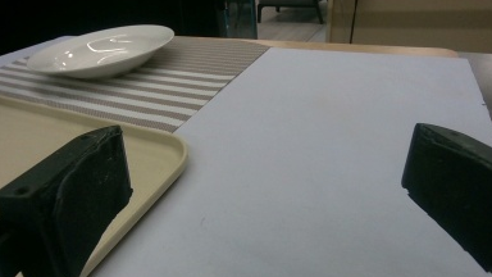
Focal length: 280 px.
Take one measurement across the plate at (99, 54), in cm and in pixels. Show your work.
Actual size ~ 18.6 cm
Opposite edges: (32, 70), (171, 39)
Apparent size = sqrt((171 - 32)**2 + (70 - 39)**2) = 142 px
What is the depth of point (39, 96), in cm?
37.5
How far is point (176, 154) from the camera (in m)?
0.234
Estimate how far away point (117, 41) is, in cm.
49.2
